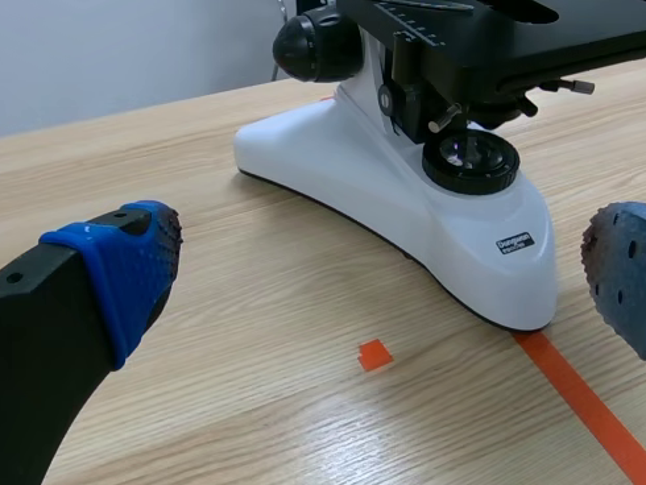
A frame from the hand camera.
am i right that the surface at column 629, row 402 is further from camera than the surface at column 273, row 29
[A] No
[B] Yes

[A] No

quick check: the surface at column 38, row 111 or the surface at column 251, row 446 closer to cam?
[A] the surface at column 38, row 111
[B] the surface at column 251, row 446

[B] the surface at column 251, row 446

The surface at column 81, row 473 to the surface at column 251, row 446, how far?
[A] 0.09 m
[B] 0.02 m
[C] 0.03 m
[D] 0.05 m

[A] 0.09 m

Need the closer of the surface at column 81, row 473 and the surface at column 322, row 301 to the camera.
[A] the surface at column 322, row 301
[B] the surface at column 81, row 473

[B] the surface at column 81, row 473

